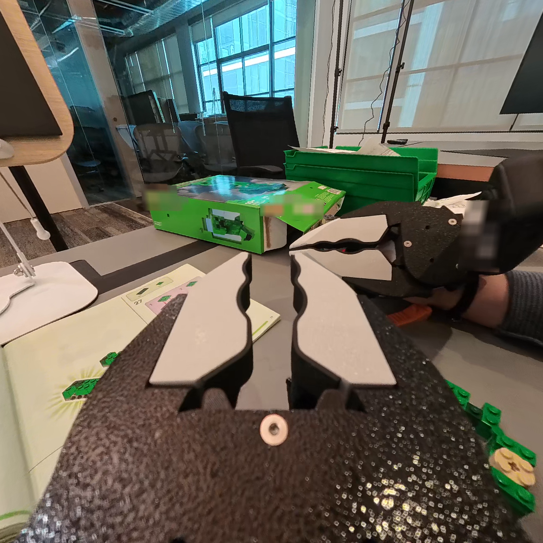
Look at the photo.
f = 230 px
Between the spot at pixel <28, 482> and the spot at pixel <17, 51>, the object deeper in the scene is the spot at pixel <17, 51>.
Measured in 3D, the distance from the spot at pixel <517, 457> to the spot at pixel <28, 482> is 27.1 centimetres.
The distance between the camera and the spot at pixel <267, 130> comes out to 125.0 centimetres.
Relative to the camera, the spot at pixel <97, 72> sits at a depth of 276.0 centimetres.
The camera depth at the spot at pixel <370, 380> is 6.4 centimetres.
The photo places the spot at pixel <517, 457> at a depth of 12.4 centimetres.
